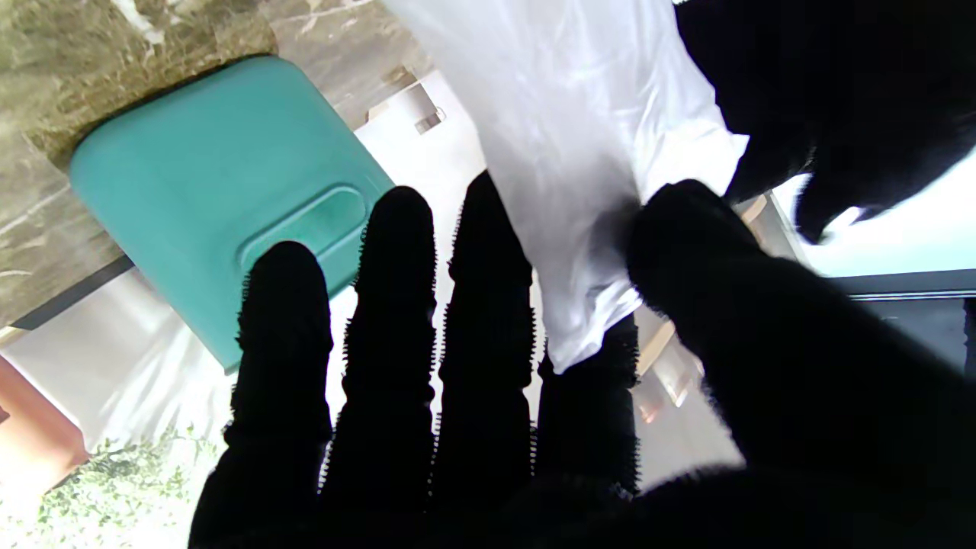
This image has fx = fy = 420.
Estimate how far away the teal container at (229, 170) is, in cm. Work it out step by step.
Physical span ≈ 14.6 cm
Edges: (141, 272), (336, 113)
Apparent span = sqrt((336 - 141)^2 + (272 - 113)^2) = 252 px
Depth = focal length * physical span / apparent span = 420 * 14.6 / 252 = 24.3 cm
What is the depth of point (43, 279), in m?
0.352
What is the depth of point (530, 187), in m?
0.088
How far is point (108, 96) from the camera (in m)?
0.204
